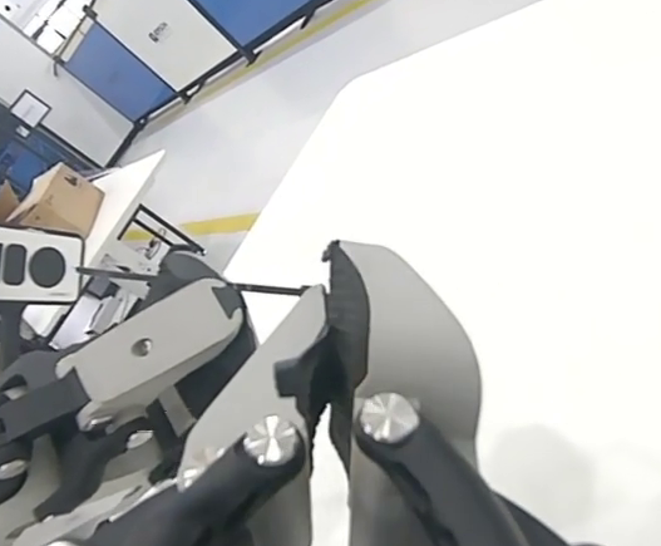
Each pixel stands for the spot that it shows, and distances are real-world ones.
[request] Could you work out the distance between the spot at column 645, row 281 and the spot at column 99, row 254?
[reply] 1333 mm.
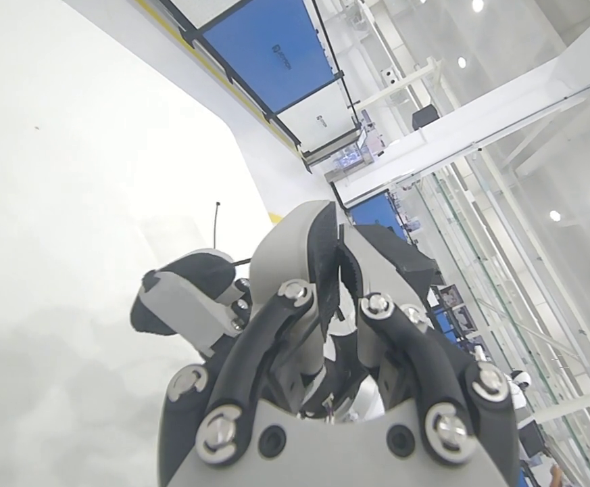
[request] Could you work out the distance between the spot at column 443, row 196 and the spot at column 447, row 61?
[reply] 2192 mm.
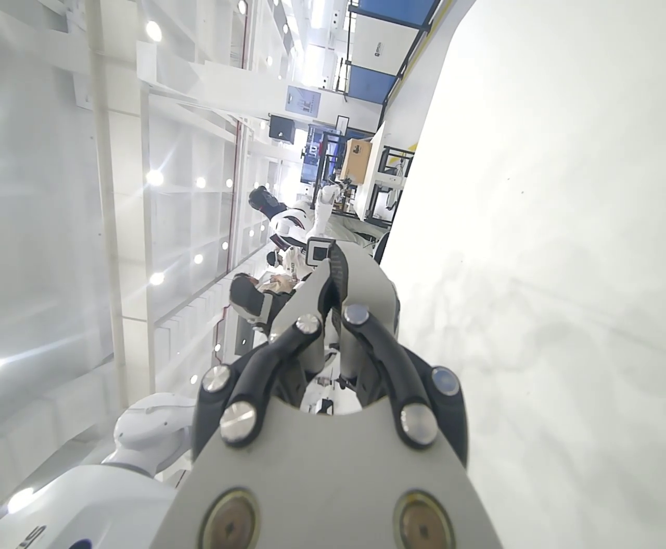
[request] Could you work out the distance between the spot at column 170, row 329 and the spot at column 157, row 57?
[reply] 3629 mm.
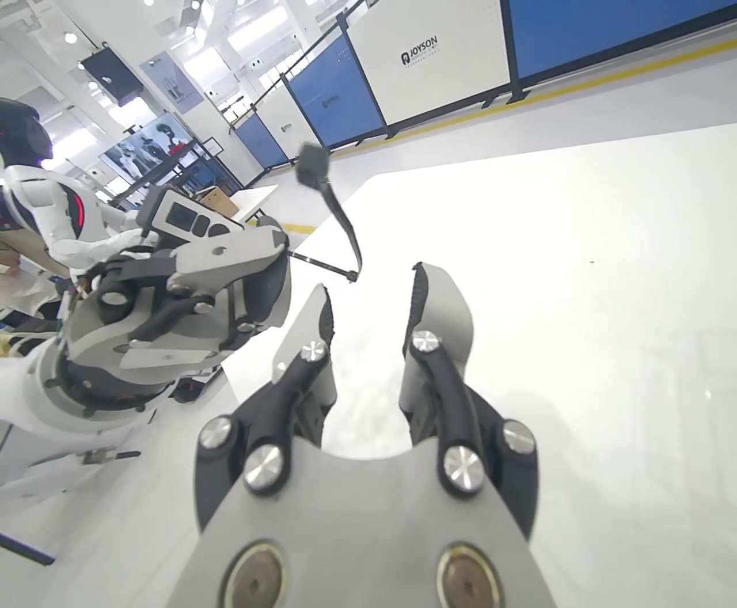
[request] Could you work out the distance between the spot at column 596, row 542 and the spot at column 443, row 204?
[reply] 419 mm.
